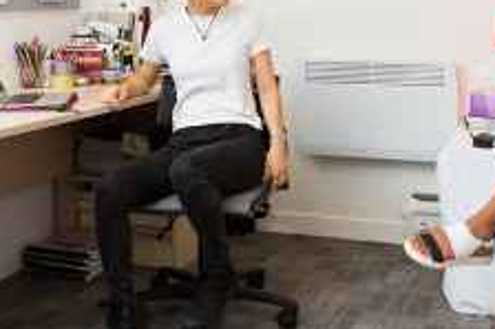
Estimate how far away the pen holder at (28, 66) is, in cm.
324.2
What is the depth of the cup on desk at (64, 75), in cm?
319.3
